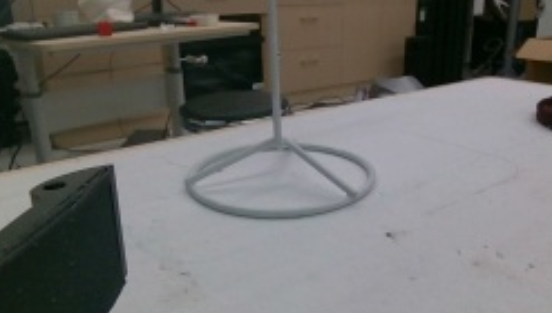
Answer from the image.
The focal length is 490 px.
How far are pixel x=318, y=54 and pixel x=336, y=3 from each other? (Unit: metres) Best guess: 0.357 m.
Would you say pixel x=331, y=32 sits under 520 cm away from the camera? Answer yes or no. yes
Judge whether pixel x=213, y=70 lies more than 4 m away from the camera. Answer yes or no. no
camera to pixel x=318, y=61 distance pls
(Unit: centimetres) Depth: 327.8 cm.
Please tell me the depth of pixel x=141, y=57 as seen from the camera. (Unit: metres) About 2.372 m from the camera.
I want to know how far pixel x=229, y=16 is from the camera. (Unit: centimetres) Approximately 282.3 cm.
